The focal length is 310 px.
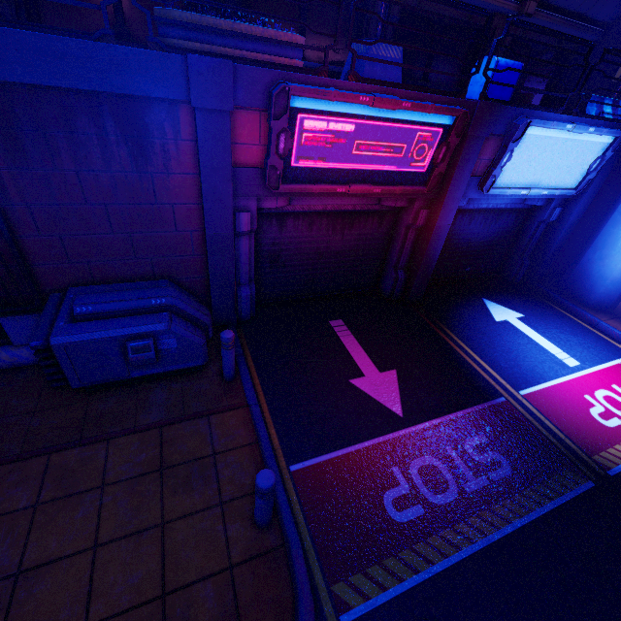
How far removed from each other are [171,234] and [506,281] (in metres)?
10.7

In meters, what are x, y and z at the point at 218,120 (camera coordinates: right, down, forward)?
(-1.38, -2.85, 4.67)

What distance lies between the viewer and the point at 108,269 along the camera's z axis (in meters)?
5.62

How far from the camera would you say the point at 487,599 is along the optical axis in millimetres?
3740

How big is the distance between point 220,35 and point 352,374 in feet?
20.0

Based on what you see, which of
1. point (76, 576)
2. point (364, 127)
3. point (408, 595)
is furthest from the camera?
point (364, 127)

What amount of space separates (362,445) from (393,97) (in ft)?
18.8

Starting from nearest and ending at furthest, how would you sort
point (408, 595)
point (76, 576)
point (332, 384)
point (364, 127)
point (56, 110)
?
point (76, 576), point (408, 595), point (56, 110), point (364, 127), point (332, 384)

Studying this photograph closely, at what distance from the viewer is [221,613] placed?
3238 millimetres

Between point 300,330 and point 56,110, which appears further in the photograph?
point 300,330

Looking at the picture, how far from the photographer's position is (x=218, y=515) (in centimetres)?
395

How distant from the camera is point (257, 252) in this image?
7184 millimetres

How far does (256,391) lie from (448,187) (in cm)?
606

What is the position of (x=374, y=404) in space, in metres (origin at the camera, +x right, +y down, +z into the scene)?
(1.21, 1.78, 5.89)

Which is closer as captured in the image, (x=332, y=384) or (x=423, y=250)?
(x=332, y=384)

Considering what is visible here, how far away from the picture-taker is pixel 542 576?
3.99 metres

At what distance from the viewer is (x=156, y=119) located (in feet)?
15.2

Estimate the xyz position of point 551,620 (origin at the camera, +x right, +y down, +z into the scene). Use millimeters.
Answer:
(2835, 3645, 3650)

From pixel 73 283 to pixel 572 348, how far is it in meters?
11.4

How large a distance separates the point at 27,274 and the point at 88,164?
1.92 metres

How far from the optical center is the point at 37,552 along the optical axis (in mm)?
3457

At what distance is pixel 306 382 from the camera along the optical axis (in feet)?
20.1

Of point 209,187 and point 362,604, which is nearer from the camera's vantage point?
point 362,604
